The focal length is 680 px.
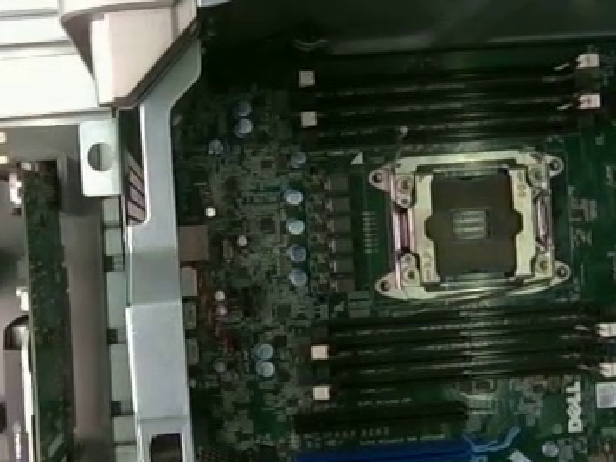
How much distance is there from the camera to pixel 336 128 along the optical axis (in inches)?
13.96

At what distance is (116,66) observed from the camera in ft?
0.659

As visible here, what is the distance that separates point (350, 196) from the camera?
0.359 meters

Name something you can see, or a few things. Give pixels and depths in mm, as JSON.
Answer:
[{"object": "empty processor socket", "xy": [471, 224], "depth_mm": 366}]

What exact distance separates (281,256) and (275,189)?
3.5 cm

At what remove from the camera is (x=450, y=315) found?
364mm

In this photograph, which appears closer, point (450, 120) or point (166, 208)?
point (166, 208)

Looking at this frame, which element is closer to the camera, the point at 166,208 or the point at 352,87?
the point at 166,208

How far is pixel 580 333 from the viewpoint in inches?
14.65

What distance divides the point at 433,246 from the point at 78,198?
7.33 inches

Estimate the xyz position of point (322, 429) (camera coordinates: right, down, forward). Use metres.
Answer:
(0.007, 0.102, 0.352)

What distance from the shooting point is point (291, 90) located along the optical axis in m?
0.351

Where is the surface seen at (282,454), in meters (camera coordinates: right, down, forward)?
(-0.013, 0.116, 0.351)

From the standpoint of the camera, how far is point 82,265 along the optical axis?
0.349 meters

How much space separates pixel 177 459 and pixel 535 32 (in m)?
0.275

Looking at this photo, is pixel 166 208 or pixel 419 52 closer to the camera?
pixel 166 208

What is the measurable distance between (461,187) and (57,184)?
0.203 m

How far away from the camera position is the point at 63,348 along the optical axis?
12.45 inches
